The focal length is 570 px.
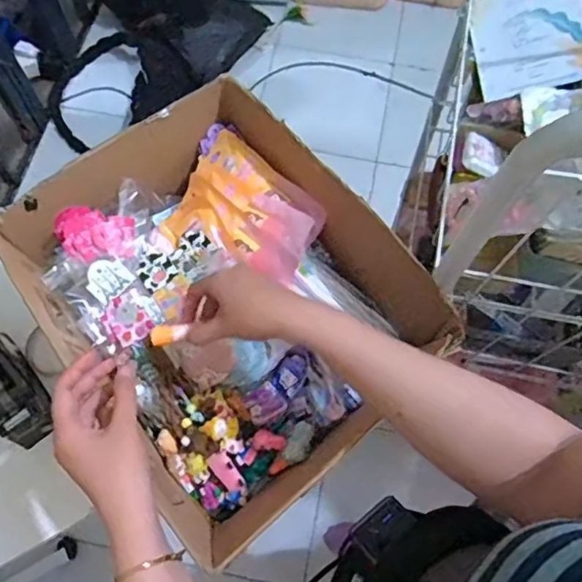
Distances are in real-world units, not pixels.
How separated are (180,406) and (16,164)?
4.402ft

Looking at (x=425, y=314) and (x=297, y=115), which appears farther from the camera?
(x=297, y=115)

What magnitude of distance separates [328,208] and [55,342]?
324mm

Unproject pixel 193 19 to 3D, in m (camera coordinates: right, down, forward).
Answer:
(-0.298, -0.831, 1.742)

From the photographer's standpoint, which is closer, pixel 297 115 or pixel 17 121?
pixel 17 121

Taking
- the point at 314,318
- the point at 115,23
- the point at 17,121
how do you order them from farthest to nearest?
the point at 115,23, the point at 17,121, the point at 314,318

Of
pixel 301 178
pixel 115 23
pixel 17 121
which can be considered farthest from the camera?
pixel 115 23

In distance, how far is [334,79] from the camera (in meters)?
1.808

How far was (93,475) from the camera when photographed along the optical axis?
1.390 feet

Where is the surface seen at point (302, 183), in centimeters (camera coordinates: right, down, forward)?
(1.3, -12.6, 66.6)

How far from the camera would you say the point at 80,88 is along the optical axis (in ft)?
5.910

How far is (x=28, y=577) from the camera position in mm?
1259

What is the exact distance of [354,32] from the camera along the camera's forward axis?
6.282 ft

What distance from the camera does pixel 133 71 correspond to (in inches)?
71.97

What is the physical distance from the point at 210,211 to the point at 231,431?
0.252 metres

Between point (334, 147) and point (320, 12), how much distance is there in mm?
495

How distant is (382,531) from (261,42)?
5.761 ft

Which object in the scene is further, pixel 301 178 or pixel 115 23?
pixel 115 23

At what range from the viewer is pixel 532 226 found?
0.564m

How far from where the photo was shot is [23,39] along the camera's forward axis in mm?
1742

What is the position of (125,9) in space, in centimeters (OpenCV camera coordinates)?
(-51.5, -87.6, 177.0)

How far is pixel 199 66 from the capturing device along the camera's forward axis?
5.562 feet

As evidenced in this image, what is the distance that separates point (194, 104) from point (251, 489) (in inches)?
17.58
